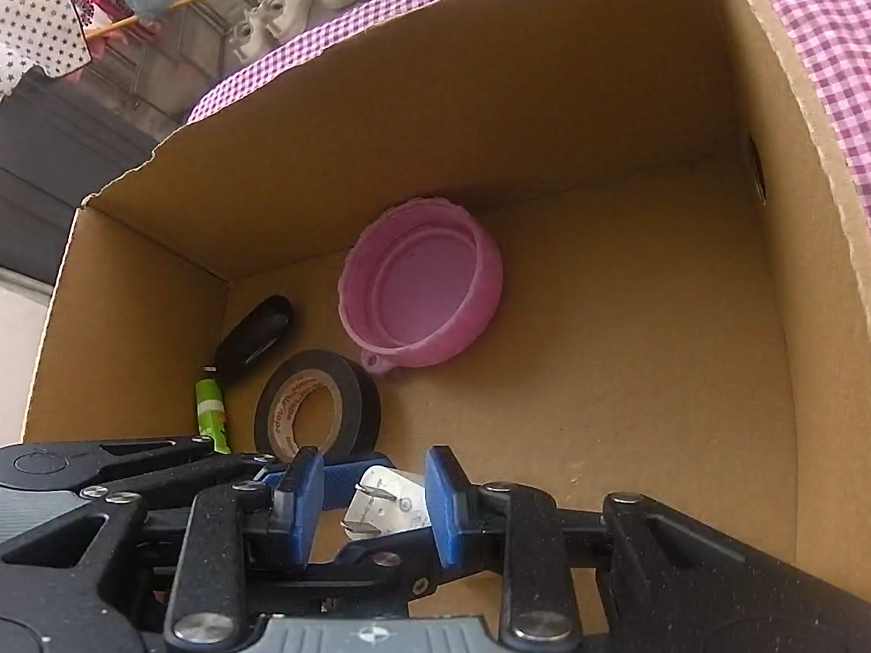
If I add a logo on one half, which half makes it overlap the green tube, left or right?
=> left
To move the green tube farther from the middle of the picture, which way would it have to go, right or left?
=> left
